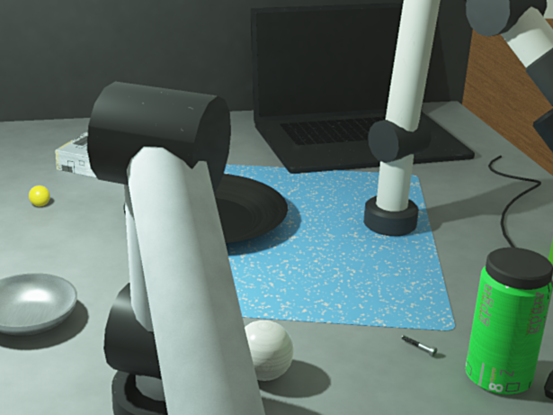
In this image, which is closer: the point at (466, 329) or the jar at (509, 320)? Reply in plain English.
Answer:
The jar at (509, 320) is nearer.
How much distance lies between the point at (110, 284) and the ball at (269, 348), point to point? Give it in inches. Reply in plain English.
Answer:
Estimated: 12 inches.
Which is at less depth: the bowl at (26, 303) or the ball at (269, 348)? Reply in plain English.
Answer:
The ball is closest.
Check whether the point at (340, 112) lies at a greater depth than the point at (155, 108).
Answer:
Yes.
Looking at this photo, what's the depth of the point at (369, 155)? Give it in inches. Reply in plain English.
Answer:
Approximately 60 inches.
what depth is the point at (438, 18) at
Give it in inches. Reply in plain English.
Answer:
Depth: 70 inches.
